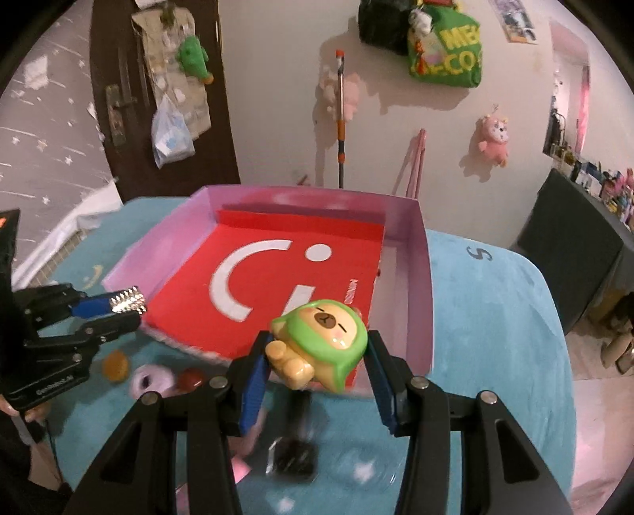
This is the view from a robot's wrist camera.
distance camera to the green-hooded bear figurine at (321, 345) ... 0.097 m.
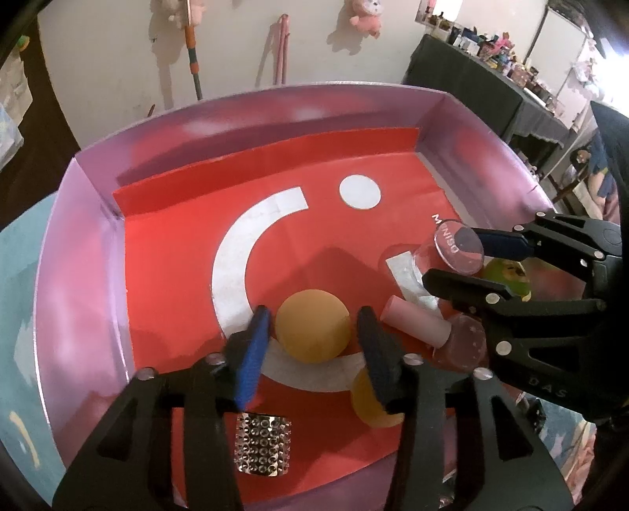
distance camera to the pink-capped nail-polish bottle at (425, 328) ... 0.119 m.
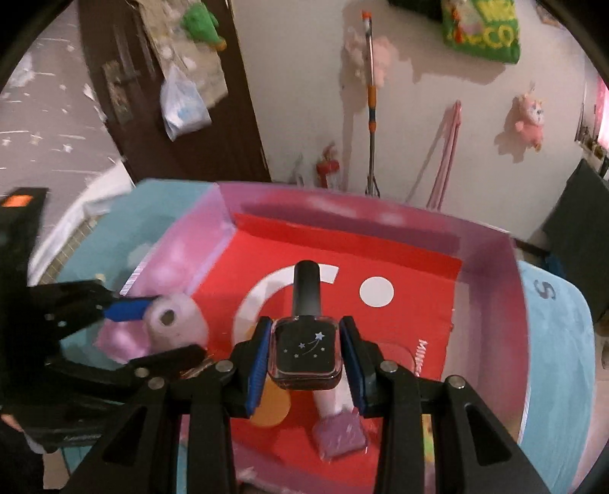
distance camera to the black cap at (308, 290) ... 0.126 m.
